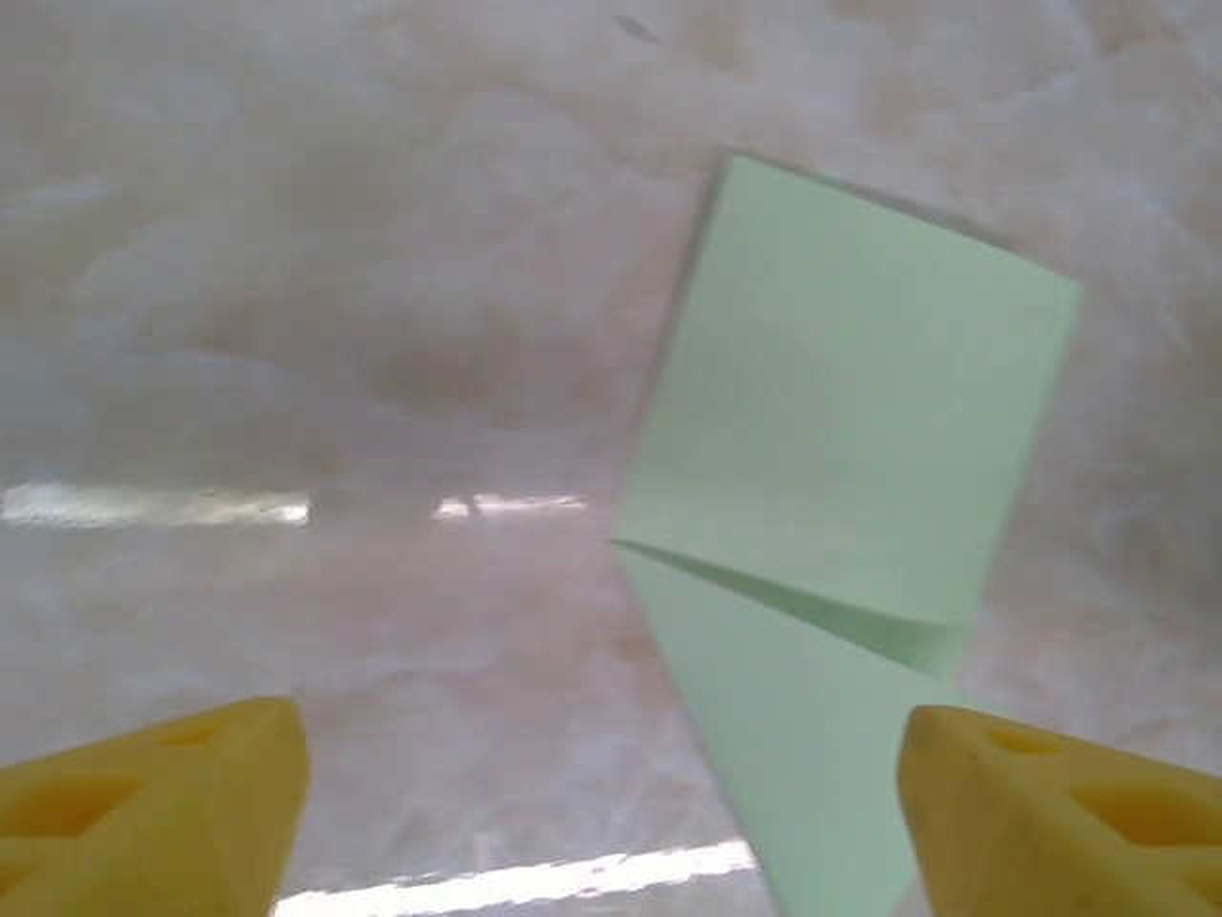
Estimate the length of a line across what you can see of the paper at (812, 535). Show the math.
Physical span ≈ 15.6 cm
Edges: (735, 806), (903, 216)
Span in the image = √((903 − 735)² + (806 − 216)²) = 613 px
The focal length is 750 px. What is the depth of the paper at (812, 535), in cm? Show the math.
Depth = focal length × physical span / span in the image = 750 × 15.6 / 613 = 19.1 cm
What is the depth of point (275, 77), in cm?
15.1
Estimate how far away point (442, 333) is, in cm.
16.2
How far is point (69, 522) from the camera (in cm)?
14.2
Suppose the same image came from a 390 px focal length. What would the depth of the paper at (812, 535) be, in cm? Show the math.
Depth = focal length × physical span / span in the image = 390 × 15.6 / 613 = 9.9 cm
